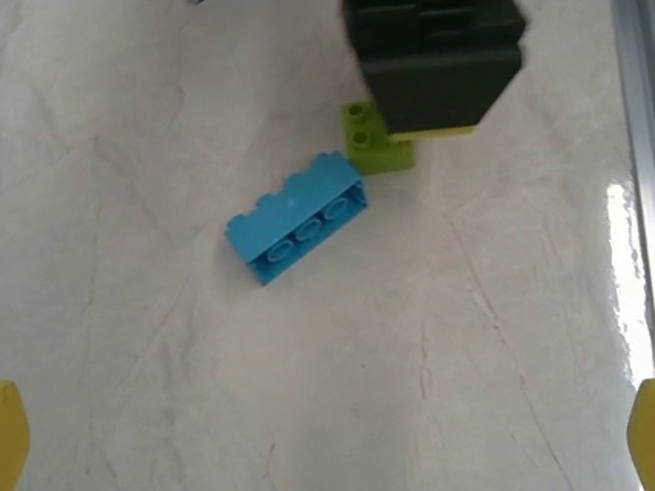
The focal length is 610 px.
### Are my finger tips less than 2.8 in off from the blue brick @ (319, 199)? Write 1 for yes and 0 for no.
0

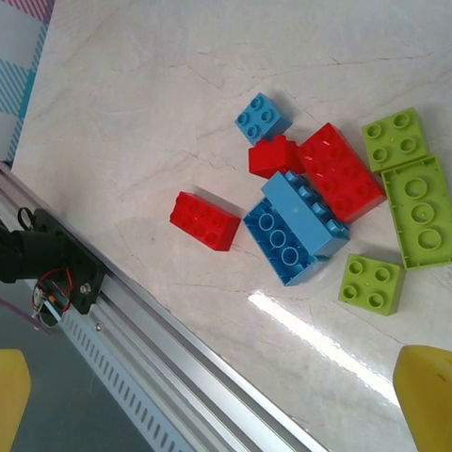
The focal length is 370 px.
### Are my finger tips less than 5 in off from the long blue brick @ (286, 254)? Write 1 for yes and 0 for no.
0

